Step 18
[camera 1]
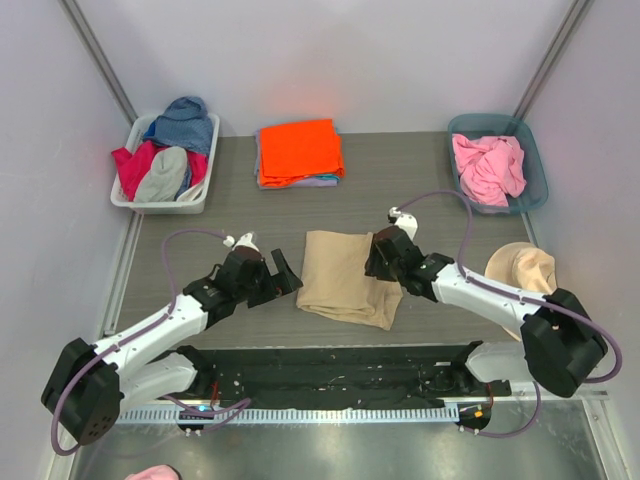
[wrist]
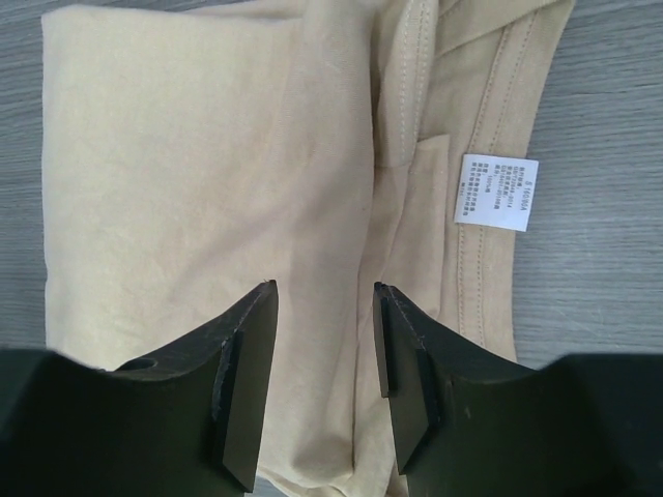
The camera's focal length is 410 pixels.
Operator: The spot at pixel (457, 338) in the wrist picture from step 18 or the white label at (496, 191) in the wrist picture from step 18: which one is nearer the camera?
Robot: The spot at pixel (457, 338) in the wrist picture from step 18
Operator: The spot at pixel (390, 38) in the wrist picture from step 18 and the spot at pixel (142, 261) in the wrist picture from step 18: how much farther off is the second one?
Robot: 0.032 metres
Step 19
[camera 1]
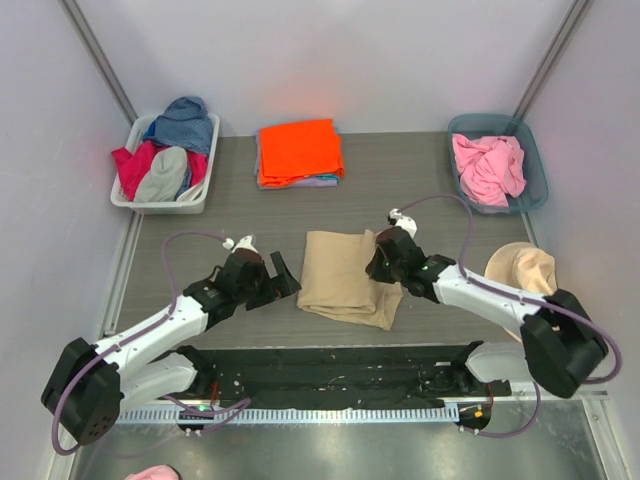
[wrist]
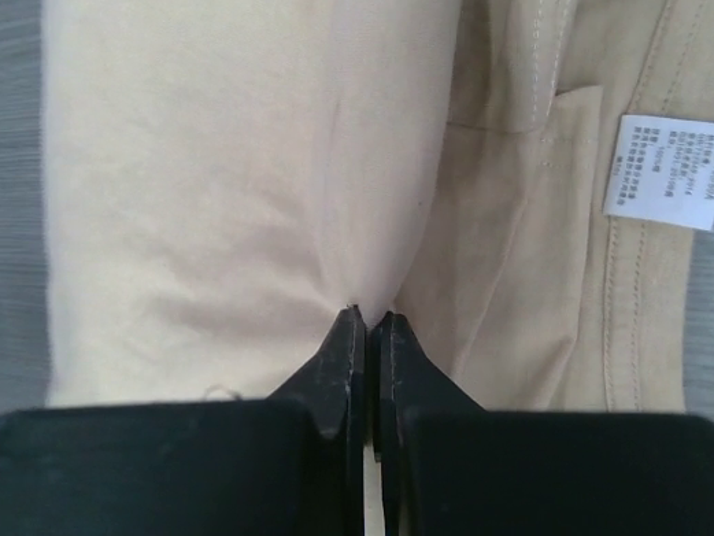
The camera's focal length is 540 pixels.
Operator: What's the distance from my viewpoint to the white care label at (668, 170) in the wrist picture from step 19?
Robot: 0.157 metres
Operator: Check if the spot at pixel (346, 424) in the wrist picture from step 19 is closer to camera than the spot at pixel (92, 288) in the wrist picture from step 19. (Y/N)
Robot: Y
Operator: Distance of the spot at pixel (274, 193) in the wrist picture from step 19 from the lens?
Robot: 0.203 metres
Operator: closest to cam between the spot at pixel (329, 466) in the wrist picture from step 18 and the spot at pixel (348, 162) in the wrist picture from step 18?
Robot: The spot at pixel (348, 162) in the wrist picture from step 18
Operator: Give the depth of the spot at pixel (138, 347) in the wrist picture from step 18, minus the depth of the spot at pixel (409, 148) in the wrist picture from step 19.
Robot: 0.058 metres
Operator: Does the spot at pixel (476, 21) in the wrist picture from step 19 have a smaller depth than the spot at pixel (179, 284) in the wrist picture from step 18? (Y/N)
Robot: Y
